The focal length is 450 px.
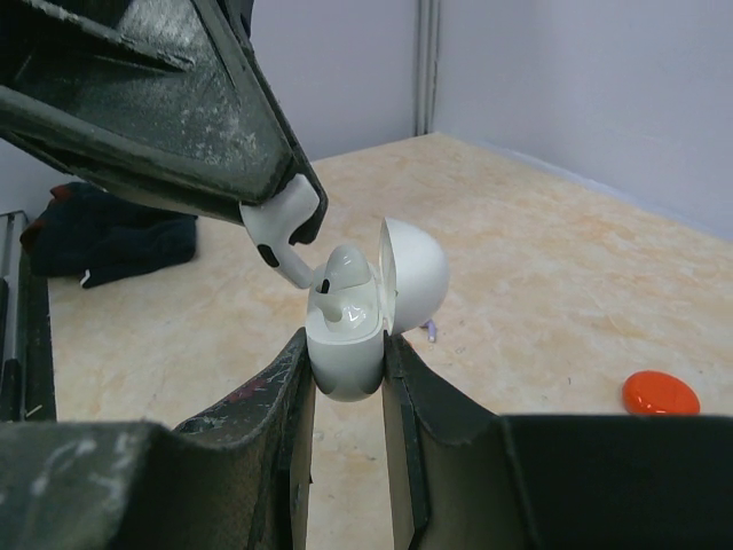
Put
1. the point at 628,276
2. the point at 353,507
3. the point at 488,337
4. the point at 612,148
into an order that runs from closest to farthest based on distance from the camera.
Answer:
the point at 353,507, the point at 488,337, the point at 628,276, the point at 612,148

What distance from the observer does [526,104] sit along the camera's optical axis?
739 millimetres

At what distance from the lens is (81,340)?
0.421 m

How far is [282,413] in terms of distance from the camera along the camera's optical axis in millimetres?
85

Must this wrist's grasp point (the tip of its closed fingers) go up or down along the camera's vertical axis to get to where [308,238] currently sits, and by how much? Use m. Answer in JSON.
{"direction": "up", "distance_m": 0.029}

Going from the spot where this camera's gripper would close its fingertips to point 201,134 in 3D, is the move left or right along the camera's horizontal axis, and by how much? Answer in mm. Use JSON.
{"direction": "left", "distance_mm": 29}

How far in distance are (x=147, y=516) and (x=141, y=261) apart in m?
0.531

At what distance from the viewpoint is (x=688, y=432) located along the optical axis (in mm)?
34

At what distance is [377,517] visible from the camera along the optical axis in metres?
0.277

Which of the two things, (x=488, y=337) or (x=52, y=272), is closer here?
(x=488, y=337)

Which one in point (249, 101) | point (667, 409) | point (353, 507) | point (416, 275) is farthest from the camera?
point (667, 409)

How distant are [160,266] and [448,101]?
645mm

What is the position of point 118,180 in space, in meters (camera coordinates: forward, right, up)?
(0.114, -0.063, 0.025)

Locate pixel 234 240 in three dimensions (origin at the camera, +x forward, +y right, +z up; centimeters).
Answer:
(57.0, -16.8, 4.9)

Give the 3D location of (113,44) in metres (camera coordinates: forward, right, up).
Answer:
(0.093, -0.053, 0.049)

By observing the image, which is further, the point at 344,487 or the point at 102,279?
the point at 102,279

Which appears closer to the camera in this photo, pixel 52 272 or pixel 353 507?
pixel 353 507

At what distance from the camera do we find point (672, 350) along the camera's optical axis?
0.387m

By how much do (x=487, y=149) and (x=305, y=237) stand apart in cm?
78.5

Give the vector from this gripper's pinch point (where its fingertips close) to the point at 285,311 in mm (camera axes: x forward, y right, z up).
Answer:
(299, -77, -12)

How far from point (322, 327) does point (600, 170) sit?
0.677 m

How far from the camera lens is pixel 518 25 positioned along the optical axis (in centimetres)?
70.1

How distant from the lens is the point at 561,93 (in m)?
0.677

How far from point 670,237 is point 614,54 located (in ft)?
0.842

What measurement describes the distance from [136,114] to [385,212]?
53.5cm

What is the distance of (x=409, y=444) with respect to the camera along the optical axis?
0.074m

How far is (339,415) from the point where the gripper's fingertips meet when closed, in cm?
21.1
